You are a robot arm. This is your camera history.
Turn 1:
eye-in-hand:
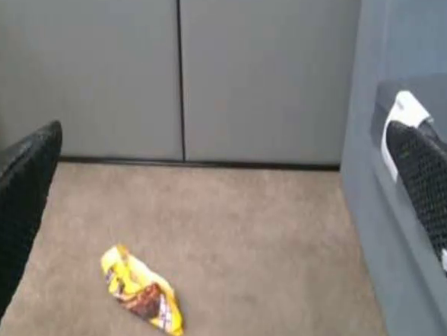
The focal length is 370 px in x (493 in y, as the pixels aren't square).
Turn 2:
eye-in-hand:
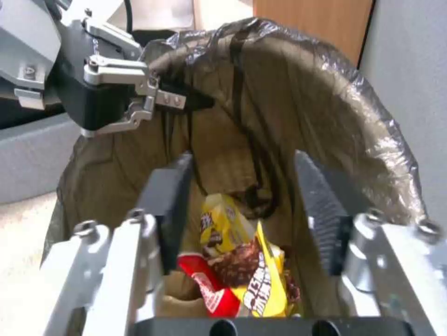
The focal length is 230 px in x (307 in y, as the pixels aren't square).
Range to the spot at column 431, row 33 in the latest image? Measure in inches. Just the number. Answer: 16.0
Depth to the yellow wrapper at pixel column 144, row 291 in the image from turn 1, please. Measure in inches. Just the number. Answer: 26.6
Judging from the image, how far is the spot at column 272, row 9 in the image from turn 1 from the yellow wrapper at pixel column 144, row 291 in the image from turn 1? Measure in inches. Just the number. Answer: 20.4
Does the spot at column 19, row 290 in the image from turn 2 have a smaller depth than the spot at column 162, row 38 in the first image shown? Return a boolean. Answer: True
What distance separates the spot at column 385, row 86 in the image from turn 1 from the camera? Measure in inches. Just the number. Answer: 24.8
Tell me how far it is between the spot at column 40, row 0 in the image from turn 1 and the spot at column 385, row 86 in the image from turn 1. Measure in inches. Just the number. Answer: 29.3
